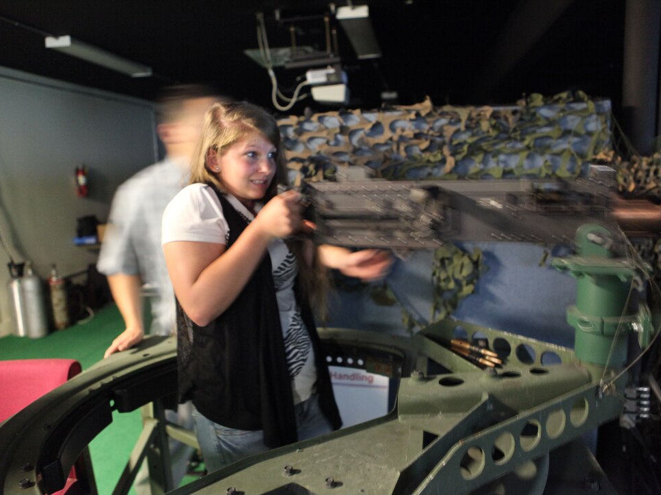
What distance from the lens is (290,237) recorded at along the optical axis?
78 cm

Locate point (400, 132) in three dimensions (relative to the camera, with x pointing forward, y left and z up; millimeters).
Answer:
(1780, -279, 459)

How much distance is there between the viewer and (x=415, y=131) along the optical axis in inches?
69.5

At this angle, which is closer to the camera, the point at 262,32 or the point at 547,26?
the point at 547,26

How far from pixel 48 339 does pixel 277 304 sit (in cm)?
68

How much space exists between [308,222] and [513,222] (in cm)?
33

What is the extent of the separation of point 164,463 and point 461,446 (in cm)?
116

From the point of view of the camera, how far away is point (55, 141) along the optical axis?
0.94 metres

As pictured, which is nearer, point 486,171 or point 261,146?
point 261,146

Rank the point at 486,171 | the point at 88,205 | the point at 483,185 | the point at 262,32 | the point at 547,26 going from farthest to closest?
the point at 262,32 > the point at 547,26 > the point at 486,171 > the point at 88,205 > the point at 483,185

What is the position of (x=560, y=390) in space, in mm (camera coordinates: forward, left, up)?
(697, -361, -224)

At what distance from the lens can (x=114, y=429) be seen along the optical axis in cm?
172

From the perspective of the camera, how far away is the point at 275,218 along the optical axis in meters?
0.71

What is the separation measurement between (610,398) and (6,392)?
3.90ft

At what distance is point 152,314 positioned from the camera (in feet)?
3.44

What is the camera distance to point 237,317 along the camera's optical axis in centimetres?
80

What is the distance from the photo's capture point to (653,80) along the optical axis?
63.3 inches

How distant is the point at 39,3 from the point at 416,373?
6.64 feet

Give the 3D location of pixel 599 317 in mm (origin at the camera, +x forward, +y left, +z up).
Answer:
(673, -408, -107)

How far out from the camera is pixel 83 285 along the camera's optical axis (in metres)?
1.25

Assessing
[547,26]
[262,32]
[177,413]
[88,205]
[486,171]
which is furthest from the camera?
[262,32]

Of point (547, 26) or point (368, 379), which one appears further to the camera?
point (547, 26)

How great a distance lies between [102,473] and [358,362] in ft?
3.55
